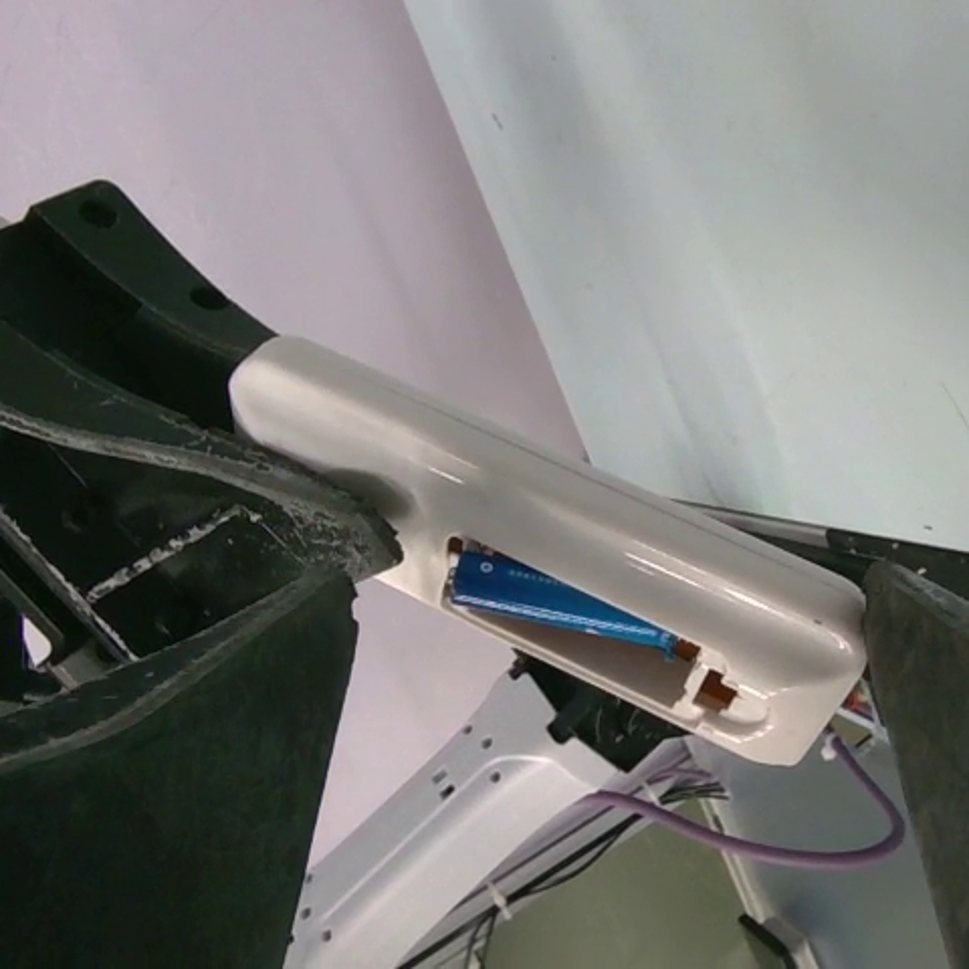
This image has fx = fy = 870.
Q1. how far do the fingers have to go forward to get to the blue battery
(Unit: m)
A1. 0.006 meters

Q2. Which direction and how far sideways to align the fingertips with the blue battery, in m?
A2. Left 0.020 meters

